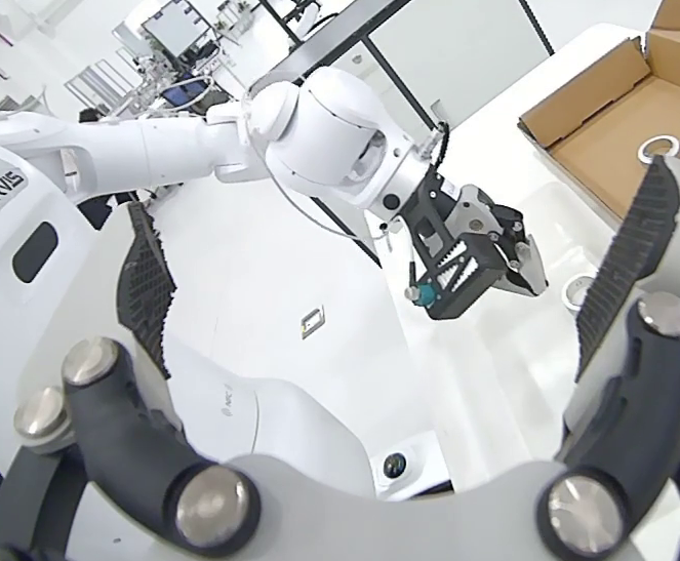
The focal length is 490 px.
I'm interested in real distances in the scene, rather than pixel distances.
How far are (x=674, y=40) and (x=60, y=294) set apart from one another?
75.2 cm

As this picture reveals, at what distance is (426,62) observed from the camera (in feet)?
3.452

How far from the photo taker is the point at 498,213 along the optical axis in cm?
43.1

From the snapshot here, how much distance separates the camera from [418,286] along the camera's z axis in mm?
374

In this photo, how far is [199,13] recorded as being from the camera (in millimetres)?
5372

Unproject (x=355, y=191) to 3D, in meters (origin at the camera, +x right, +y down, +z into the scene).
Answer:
(0.008, -0.076, 0.431)

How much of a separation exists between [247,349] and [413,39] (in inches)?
68.37

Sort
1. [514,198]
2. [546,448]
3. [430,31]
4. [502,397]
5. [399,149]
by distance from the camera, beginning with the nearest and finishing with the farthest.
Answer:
[399,149] → [546,448] → [502,397] → [514,198] → [430,31]

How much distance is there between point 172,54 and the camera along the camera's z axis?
529.9 cm

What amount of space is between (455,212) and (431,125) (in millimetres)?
787

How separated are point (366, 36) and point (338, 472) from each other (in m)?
0.846

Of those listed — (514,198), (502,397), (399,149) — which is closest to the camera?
(399,149)

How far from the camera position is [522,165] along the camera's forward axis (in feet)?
2.398

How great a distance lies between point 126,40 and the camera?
5.408 meters

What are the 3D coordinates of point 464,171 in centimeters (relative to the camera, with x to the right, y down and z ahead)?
(20.3, -18.2, 82.7)

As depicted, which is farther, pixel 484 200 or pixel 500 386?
pixel 500 386

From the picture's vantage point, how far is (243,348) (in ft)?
8.070

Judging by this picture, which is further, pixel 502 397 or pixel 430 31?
pixel 430 31

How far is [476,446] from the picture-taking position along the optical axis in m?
0.523

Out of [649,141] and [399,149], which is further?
[649,141]

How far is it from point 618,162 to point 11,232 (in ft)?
2.105

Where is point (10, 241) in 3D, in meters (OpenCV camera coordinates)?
(-0.243, -0.030, 0.394)

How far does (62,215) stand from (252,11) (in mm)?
5771
